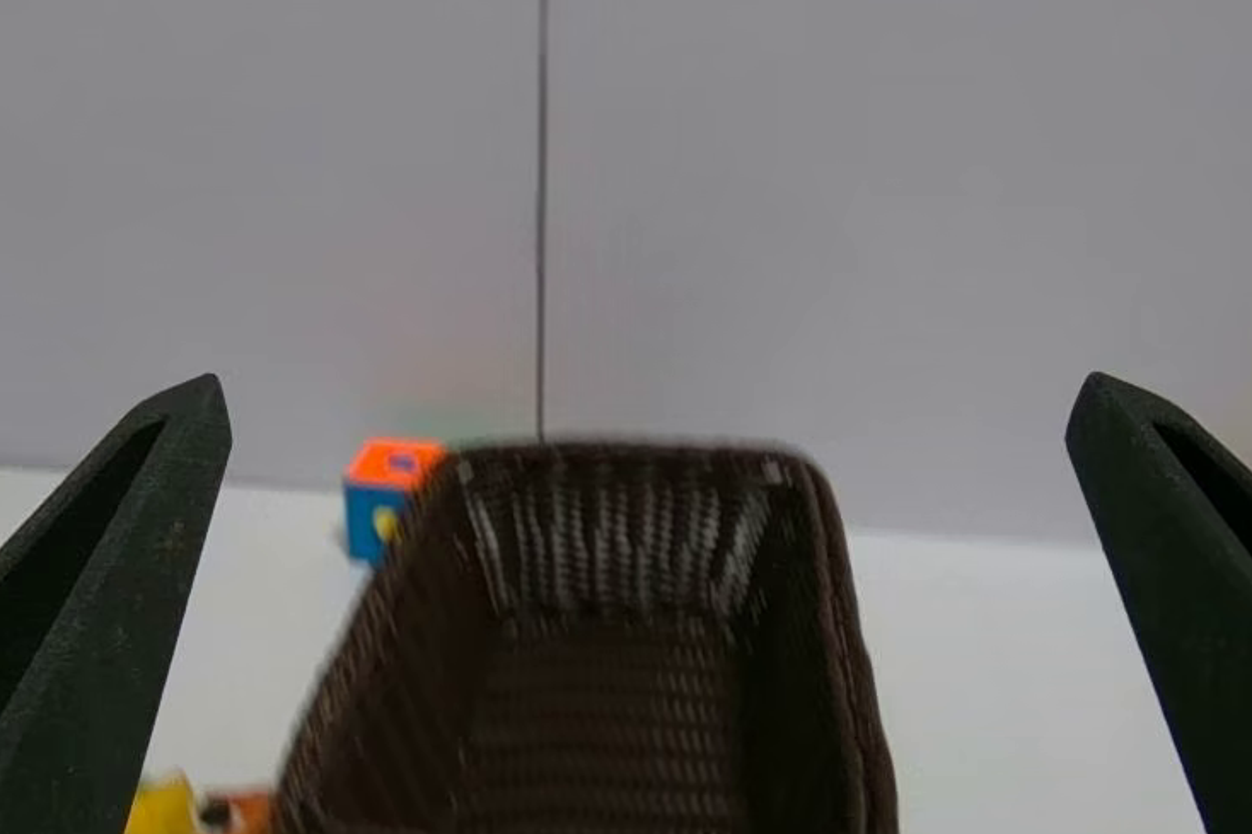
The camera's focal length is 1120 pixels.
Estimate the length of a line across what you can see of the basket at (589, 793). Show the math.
Physical span ≈ 20.2 cm
Opposite edges: (300, 726), (885, 744)
Span in the image = sqrt((885 - 300)^2 + (744 - 726)^2) = 585 px
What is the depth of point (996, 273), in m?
0.62
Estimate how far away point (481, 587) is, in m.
0.59
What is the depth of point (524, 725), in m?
0.53
